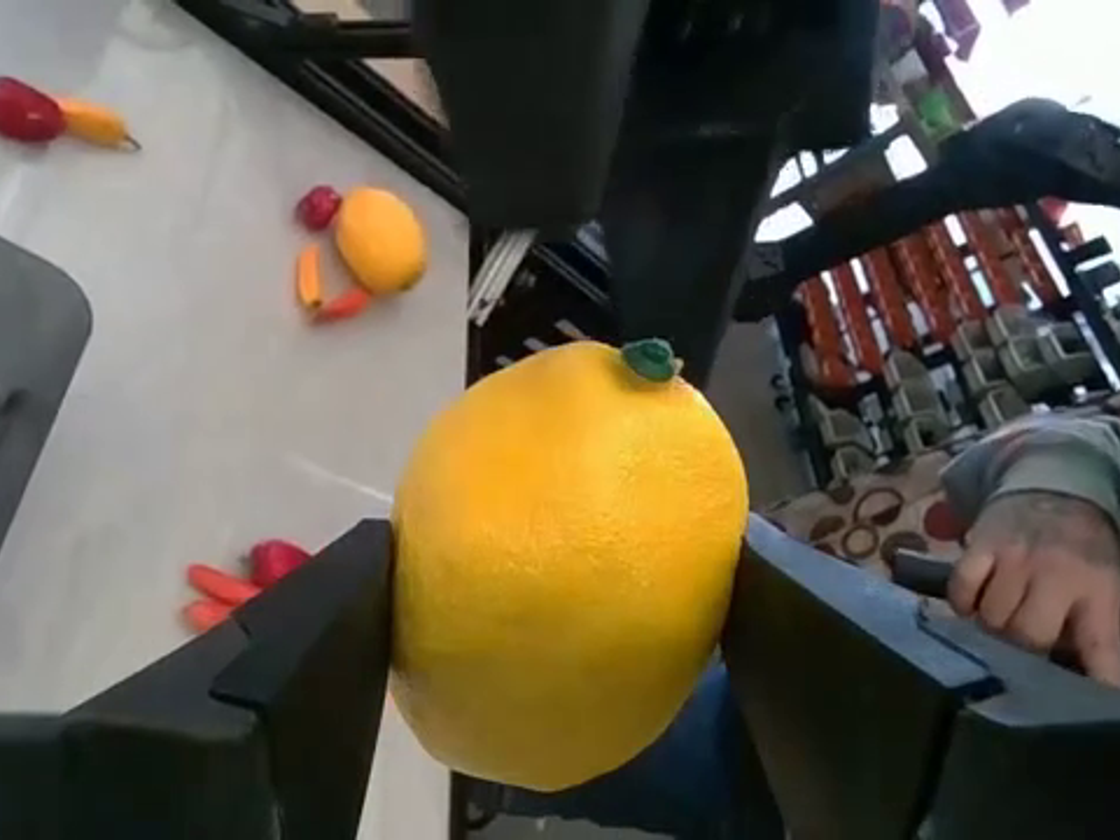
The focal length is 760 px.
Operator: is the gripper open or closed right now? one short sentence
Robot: It's closed around a yellow lemon-like fruit.
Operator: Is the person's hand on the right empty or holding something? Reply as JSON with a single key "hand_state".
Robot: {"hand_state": "holding something"}
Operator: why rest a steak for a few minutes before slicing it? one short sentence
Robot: Resting helps the meat keep more of its juices when you cut it.
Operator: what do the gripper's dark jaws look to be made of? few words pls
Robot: Black plastic or rubber
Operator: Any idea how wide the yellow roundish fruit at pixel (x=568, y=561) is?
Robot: 0.042 metres
